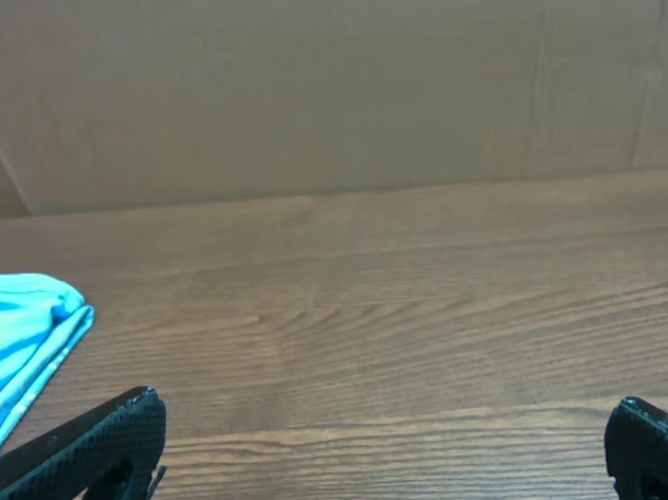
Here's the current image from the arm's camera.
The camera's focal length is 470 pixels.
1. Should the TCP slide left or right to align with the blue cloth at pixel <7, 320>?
Left for the blue cloth at pixel <7, 320>.
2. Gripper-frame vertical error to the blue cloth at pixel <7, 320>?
Go 13.1 centimeters down.
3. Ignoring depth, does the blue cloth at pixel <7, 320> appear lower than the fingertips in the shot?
No.
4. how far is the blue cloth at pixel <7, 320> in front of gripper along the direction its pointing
About 22.1 centimeters along the axis.
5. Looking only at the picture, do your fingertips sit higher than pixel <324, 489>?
Yes.
